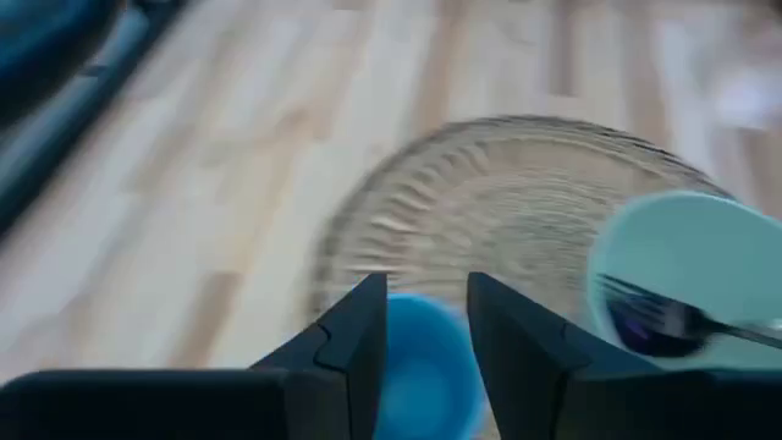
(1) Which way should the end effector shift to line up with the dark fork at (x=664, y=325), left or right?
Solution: Confirmed: right.
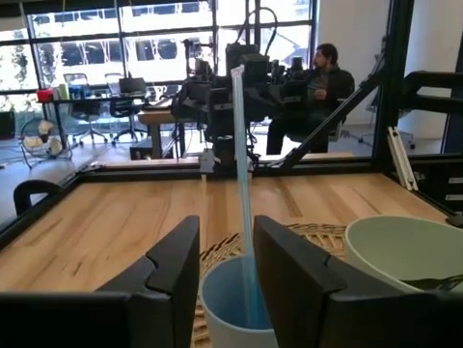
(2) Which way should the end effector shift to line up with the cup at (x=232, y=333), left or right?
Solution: Confirmed: right.
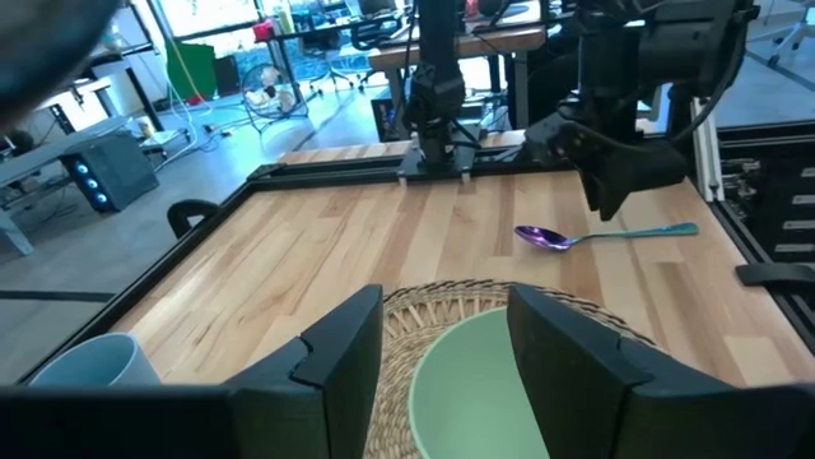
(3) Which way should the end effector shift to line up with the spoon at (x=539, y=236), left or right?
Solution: Confirmed: right.
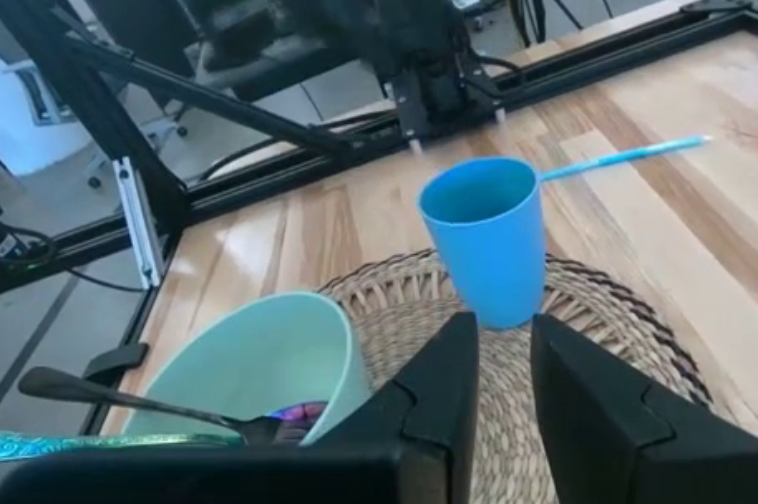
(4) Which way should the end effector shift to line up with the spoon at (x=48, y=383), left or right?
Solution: Confirmed: left.
